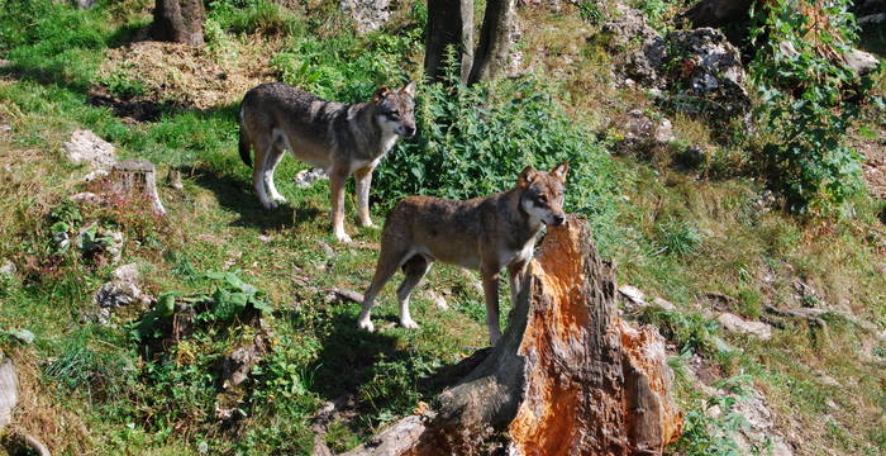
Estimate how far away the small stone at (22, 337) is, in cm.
703.5
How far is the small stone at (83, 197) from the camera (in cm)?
866.4
